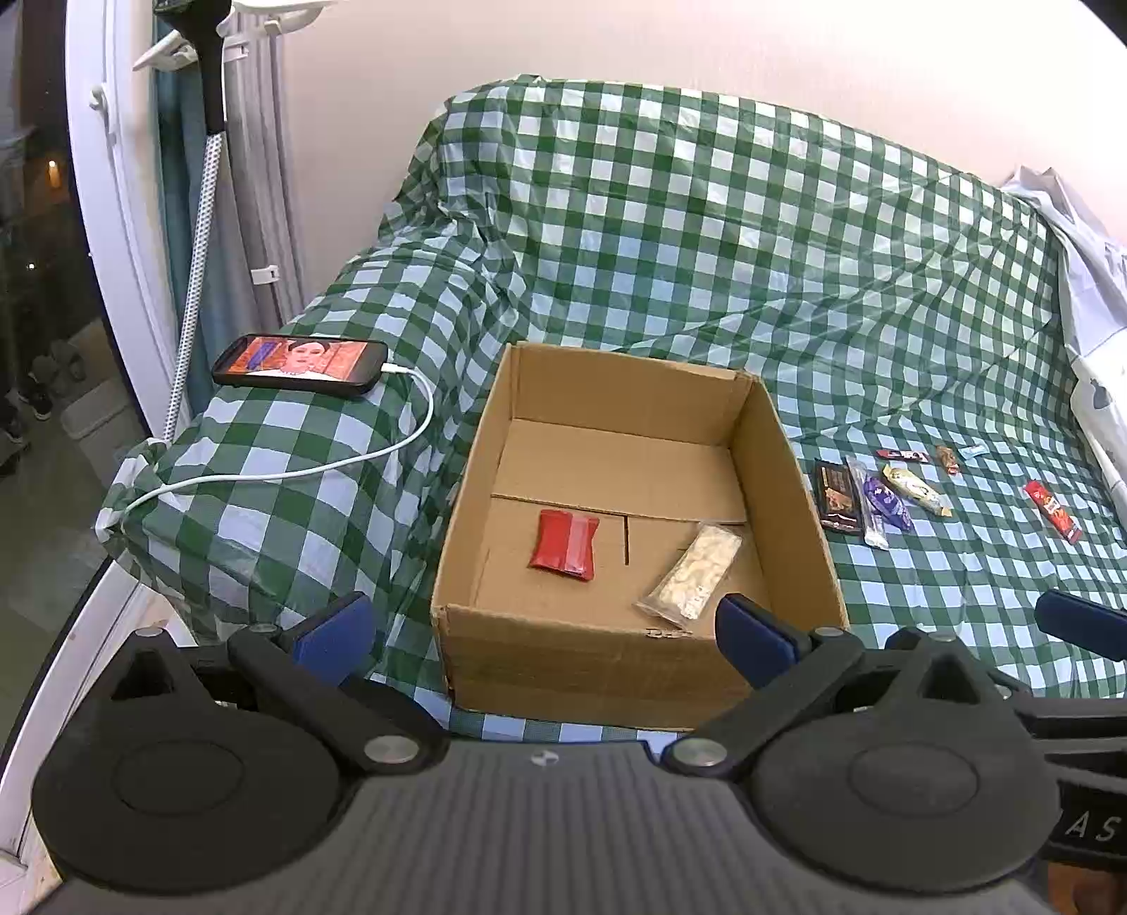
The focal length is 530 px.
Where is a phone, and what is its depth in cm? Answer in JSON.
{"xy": [291, 363], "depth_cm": 41.6}
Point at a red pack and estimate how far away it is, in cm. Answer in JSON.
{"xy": [565, 538], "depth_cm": 46.7}
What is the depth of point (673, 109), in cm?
63.9
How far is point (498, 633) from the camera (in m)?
0.305
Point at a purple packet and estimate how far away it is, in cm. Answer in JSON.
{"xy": [878, 493], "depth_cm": 52.9}
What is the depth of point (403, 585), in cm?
44.0
